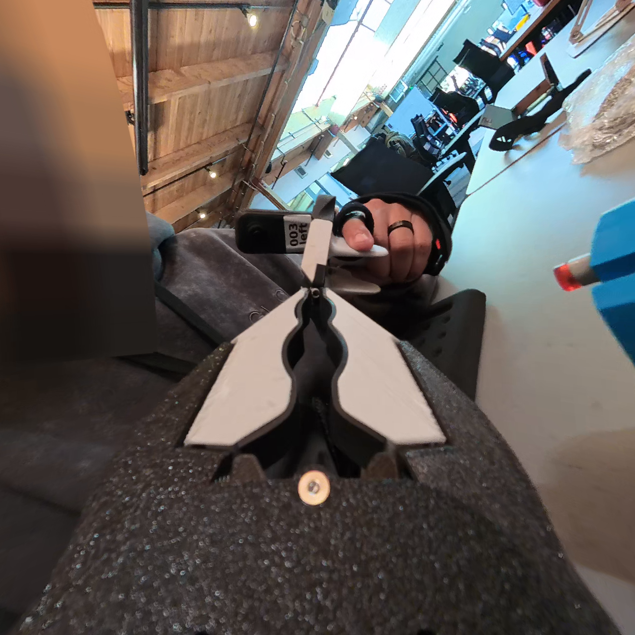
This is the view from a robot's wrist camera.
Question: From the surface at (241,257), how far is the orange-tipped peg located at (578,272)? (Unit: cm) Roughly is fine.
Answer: 32

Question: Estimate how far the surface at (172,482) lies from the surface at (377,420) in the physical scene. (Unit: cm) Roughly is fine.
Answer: 5

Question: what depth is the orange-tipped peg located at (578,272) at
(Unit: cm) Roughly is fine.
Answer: 7

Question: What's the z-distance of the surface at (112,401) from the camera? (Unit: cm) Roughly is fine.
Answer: 22

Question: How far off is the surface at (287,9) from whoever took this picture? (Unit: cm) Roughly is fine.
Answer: 386

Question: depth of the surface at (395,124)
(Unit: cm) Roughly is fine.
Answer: 446

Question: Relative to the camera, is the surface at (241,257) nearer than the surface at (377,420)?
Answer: No.

